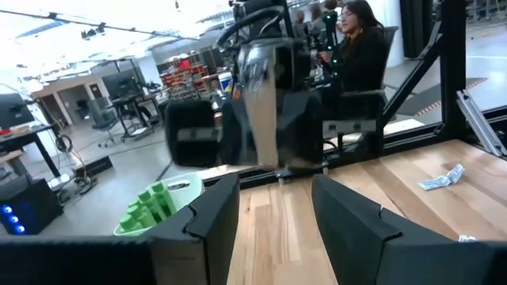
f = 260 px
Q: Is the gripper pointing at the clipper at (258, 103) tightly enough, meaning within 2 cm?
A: nope
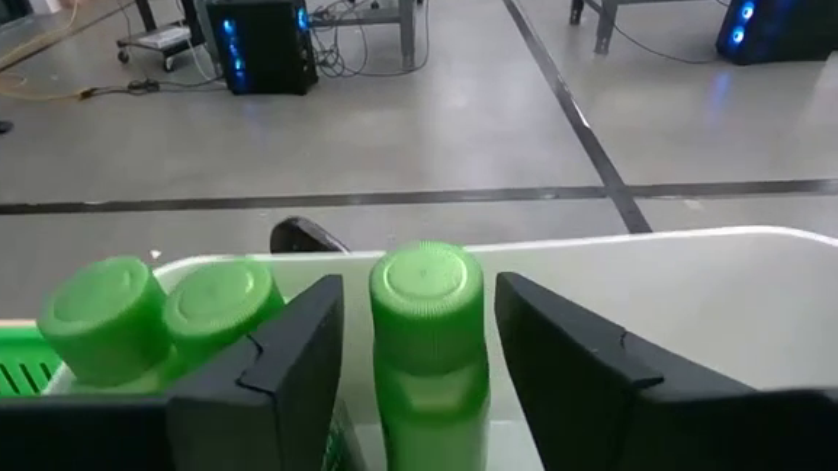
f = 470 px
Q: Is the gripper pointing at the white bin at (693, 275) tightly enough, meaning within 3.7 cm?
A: nope
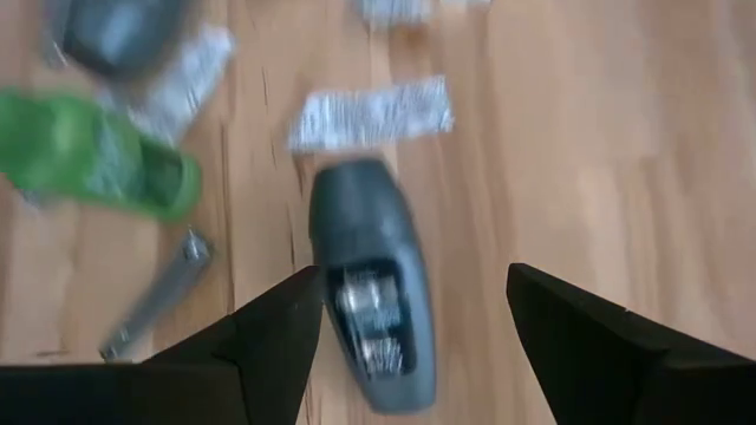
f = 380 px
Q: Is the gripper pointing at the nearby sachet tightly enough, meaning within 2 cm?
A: nope
